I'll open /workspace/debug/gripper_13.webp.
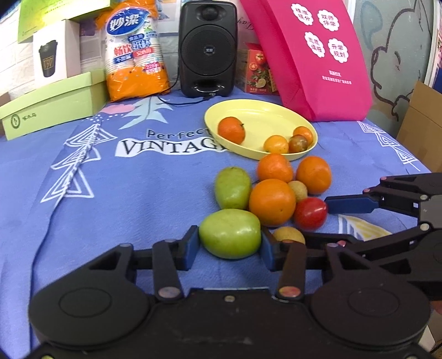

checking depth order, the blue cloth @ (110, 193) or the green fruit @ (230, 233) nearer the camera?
green fruit

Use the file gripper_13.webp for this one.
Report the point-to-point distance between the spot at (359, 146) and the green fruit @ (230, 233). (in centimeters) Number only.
34.1

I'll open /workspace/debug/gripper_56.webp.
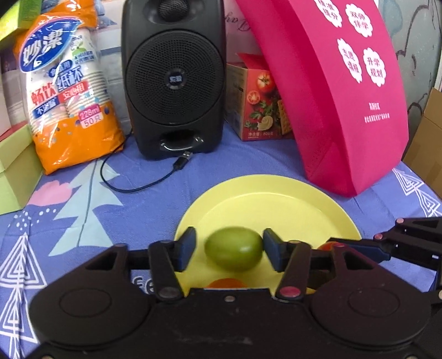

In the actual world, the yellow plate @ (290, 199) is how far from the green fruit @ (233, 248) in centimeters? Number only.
11.7

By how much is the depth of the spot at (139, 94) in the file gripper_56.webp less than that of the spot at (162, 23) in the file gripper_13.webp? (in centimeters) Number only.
18.3

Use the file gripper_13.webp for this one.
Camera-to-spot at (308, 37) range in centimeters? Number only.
36.7

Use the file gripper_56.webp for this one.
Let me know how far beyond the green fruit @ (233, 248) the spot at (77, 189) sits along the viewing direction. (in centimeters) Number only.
7.7

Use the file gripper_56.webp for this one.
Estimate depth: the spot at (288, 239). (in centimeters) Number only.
19.5

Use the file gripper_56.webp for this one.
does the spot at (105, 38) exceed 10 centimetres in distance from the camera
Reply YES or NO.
YES

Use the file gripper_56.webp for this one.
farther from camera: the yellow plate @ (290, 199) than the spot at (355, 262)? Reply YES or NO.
YES

